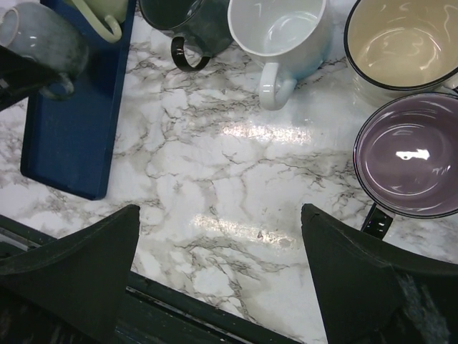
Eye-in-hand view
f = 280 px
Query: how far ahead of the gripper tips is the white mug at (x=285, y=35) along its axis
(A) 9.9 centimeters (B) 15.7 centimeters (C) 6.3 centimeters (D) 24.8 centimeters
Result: D
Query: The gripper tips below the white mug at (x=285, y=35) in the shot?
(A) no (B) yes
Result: B
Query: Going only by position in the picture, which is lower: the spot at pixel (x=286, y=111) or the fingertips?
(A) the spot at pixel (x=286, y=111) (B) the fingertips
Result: B
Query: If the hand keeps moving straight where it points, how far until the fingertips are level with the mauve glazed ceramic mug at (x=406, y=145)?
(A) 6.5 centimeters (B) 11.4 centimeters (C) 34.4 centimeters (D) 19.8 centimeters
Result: B
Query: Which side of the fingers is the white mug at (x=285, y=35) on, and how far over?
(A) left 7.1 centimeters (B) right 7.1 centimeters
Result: B
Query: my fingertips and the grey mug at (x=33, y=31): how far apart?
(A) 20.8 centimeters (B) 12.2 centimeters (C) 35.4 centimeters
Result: C
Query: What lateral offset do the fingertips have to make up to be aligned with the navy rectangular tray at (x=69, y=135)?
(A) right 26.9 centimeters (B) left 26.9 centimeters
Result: B
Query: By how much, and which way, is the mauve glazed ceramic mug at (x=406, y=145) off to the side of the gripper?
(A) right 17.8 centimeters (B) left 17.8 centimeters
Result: A
